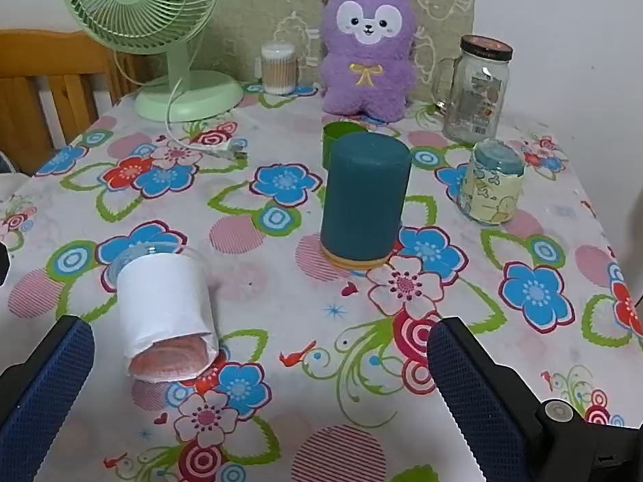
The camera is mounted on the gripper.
Prompt: which is tinier in reality, the teal cylinder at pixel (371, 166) or the purple plush toy?
(A) the purple plush toy
(B) the teal cylinder
Response: B

Prompt: Moving the purple plush toy toward the teal cylinder: up or down, as seen in the picture?
(A) down
(B) up
Response: A

Prompt: Judging by depth from the camera, is the teal cylinder farther or closer than the purple plush toy?
(A) closer
(B) farther
Response: A

